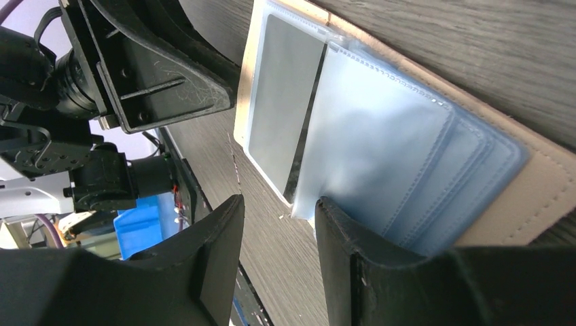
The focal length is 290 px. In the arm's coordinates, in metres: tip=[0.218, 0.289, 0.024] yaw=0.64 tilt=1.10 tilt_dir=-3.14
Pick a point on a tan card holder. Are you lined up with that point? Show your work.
Tan card holder: pixel (536, 200)
Going straight down, the gripper lands at: (299, 196)
Gap right in the picture ≈ 0.094 m
Gap up in the picture ≈ 0.033 m
Picture right, in the arm's axes = (cos(yaw), sin(yaw)) = (cos(0.64), sin(0.64)) = (0.802, 0.597)
Picture up, in the arm's axes = (-sin(yaw), cos(yaw)) = (-0.597, 0.802)
Move = gap right × picture right + gap up × picture up = 0.094 × (0.802, 0.597) + 0.033 × (-0.597, 0.802) = (0.056, 0.083) m
New position = tip + move = (0.218, 0.289) + (0.056, 0.083) = (0.274, 0.372) m
Distance to move = √(0.056² + 0.083²) = 0.100 m
Lined up (within 0.02 m)? 0.100 ≥ 0.02, so no
